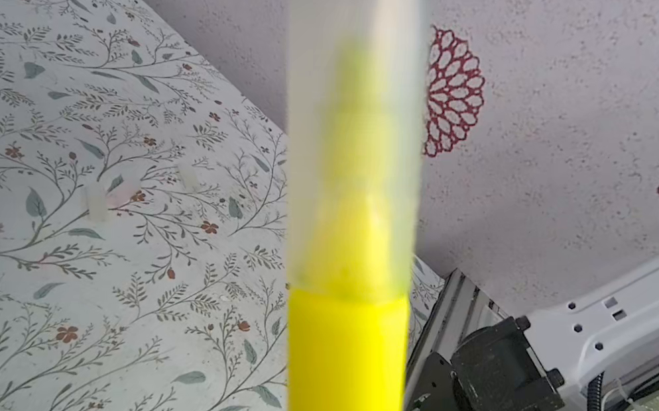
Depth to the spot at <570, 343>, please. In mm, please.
337
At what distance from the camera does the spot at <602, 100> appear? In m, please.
0.559
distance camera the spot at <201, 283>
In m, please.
0.422
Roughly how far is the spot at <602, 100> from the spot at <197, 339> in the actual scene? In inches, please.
21.2
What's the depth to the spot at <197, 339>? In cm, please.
37.7
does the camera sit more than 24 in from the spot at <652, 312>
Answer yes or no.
No.
